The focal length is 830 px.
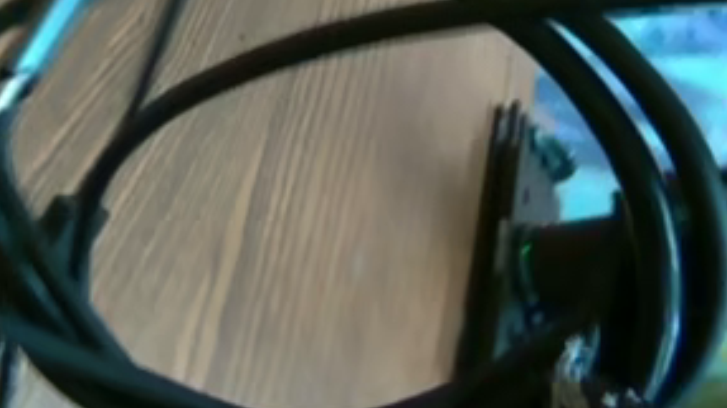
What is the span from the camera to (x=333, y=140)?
46.6 cm

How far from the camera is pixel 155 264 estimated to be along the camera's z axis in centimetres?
33.2

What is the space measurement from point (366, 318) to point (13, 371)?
0.733 feet

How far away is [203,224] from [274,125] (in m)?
0.081

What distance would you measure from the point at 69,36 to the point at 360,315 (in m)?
0.222

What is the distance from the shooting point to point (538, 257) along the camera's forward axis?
0.545 meters

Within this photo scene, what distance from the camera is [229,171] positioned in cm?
38.3

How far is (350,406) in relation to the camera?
0.432 m

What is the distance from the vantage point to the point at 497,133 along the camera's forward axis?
66.1 cm

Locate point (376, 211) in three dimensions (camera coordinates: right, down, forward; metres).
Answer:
(0.006, 0.003, 0.489)

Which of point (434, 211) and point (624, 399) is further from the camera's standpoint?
point (434, 211)

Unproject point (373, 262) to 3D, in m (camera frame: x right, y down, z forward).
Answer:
(0.004, 0.032, 0.478)

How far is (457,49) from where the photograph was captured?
0.639 metres

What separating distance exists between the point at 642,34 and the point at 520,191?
58.8 cm

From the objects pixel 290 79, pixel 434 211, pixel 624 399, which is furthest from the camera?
pixel 434 211

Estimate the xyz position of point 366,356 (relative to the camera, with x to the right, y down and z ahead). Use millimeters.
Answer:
(-1, 79, 452)

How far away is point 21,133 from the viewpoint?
28.6 centimetres

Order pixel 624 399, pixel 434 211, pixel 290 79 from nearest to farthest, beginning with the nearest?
1. pixel 624 399
2. pixel 290 79
3. pixel 434 211

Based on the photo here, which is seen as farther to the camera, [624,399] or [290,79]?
[290,79]

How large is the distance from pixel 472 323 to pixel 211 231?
23.8 centimetres

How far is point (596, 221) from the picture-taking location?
535mm

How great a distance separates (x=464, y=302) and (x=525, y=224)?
7.7 cm
